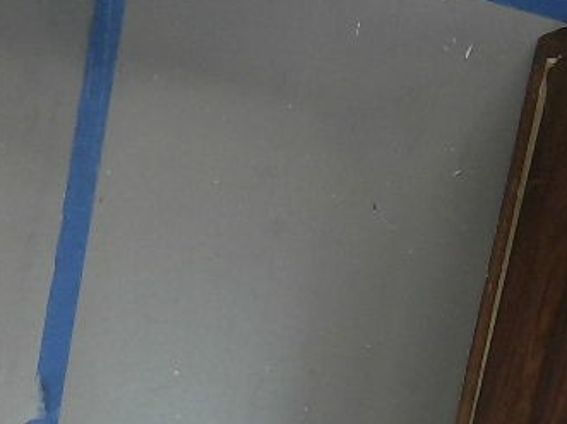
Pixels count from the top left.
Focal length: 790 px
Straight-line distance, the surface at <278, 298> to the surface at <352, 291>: 29 millimetres.
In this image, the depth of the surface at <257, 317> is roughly 297 millimetres.
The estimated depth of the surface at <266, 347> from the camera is 298 millimetres.
